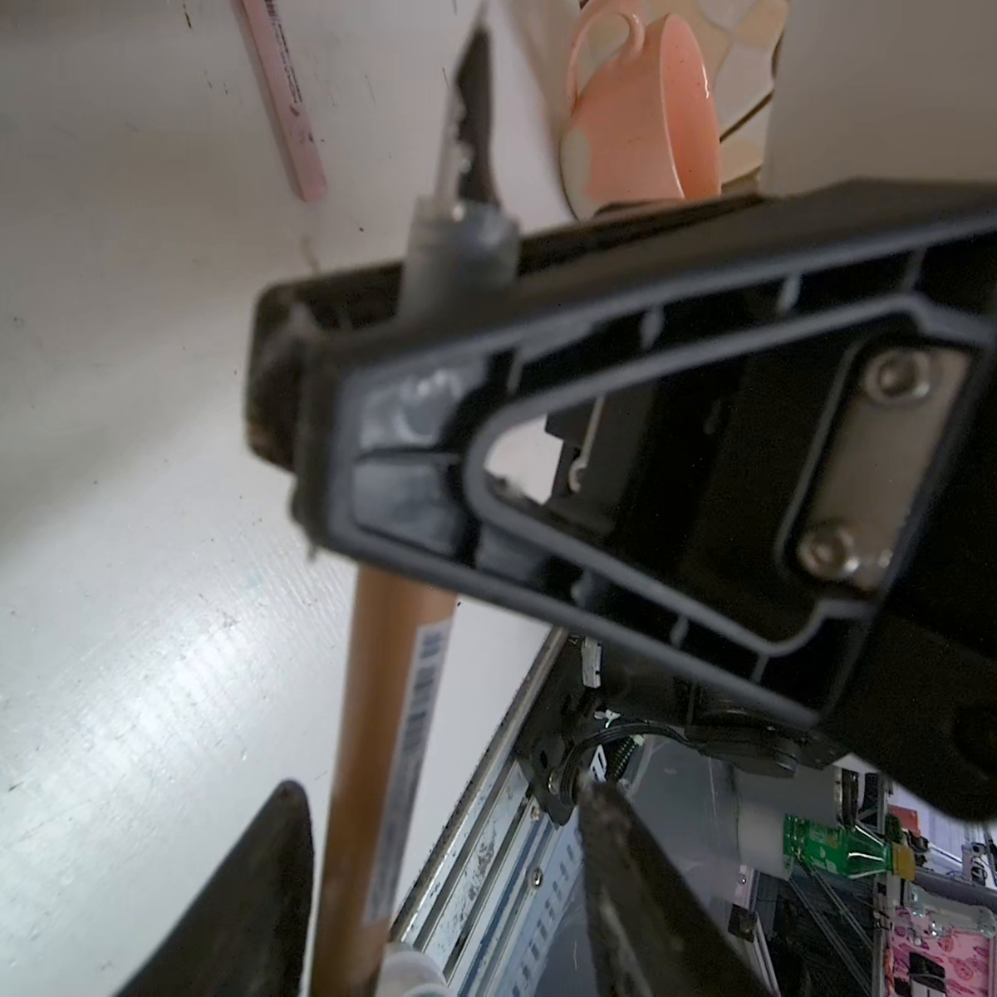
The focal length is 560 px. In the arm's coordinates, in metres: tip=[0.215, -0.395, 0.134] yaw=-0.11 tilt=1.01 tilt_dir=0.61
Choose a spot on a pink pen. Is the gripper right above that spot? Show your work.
Pink pen: pixel (271, 46)
Where the gripper would land: (143, 711)
Error right in the image ≈ 0.022 m
Error up in the image ≈ 0.214 m
Image right, in the arm's axes = (cos(yaw), sin(yaw)) = (cos(-0.11), sin(-0.11)) = (0.994, -0.110)
Image up, in the arm's axes = (-sin(yaw), cos(yaw)) = (0.110, 0.994)
Move = error right × image right + error up × image up = 0.022 × (0.994, -0.110) + 0.214 × (0.110, 0.994) = (0.045, 0.210) m
Target = tip + move = (0.215, -0.395) + (0.045, 0.210) = (0.260, -0.185) m
Length of the move = √(0.045² + 0.210²) = 0.215 m
Lined up (within 0.02 m)? 0.215 ≥ 0.02, so no
